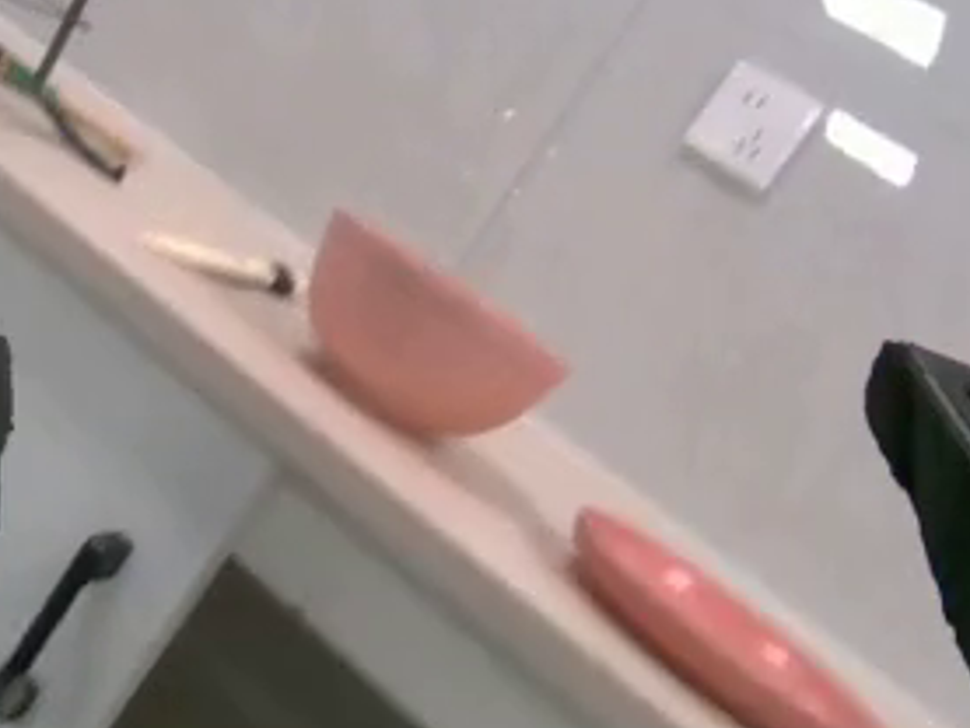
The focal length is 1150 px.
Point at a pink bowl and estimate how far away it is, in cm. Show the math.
Pixel: (432, 362)
Edges: (312, 279), (516, 414)
Size in the image = √((516 - 312)² + (414 - 279)²) = 245 px
Physical size ≈ 11.9 cm
Distance = focal length × physical size / size in the image = 1150 × 11.9 / 245 = 55.9 cm
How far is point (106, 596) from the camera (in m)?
0.505
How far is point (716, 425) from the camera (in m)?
0.968
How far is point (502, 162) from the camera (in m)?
1.056
